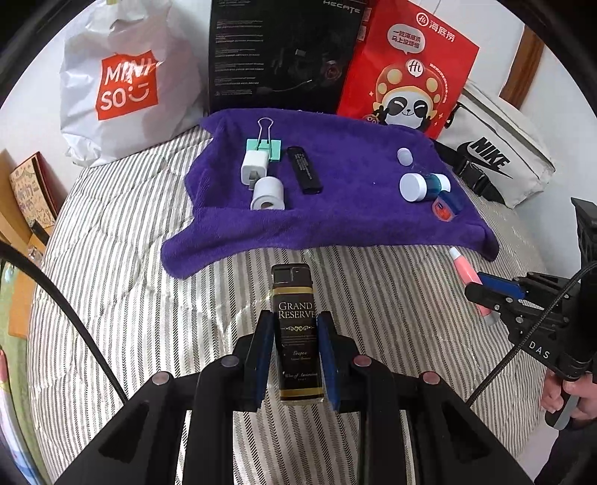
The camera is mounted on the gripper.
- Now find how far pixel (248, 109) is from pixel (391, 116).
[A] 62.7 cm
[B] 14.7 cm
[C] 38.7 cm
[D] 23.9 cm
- D
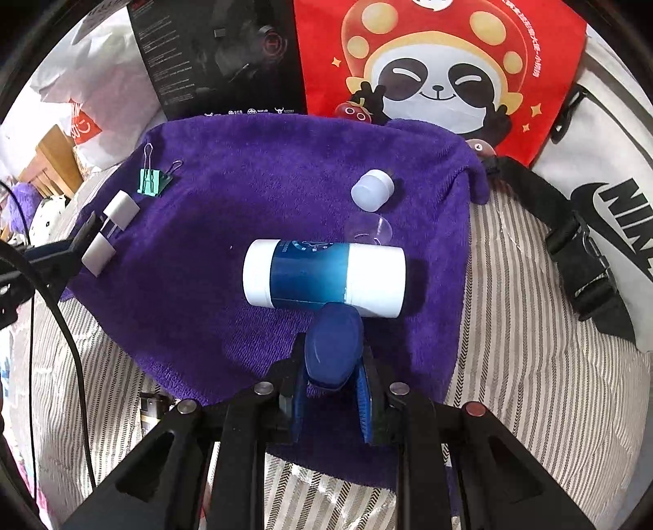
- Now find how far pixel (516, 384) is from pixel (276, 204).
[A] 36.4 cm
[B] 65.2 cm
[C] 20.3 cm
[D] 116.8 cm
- C
